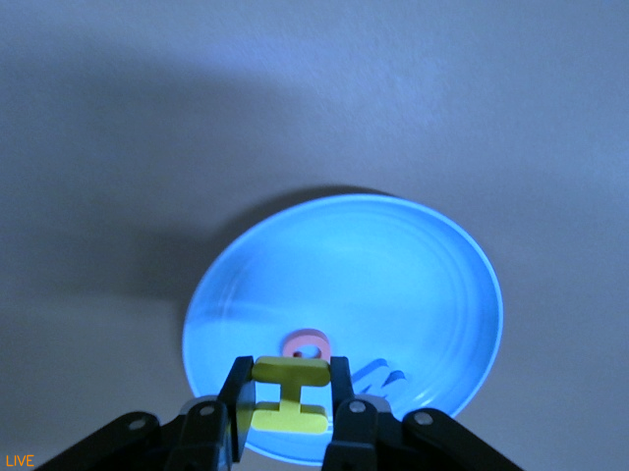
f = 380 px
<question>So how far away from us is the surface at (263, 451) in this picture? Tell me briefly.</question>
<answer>Looks like 10.0 inches.</answer>
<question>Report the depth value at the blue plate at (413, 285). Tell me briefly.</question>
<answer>It's about 9.7 inches away.</answer>
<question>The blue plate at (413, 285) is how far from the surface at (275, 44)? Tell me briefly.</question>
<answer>approx 6.4 inches</answer>
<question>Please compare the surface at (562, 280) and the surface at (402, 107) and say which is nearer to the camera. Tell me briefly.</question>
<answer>The surface at (402, 107) is nearer the lens.</answer>
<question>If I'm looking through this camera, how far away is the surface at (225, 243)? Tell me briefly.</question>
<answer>Estimated at 8.9 inches.</answer>
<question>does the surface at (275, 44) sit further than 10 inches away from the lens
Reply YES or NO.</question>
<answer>NO</answer>
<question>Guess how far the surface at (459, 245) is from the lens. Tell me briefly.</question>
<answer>It's roughly 8.9 inches from the lens.</answer>
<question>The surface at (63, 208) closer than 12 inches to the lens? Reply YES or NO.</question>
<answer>YES</answer>
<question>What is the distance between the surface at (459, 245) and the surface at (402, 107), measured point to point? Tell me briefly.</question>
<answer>The distance is about 3.4 inches.</answer>
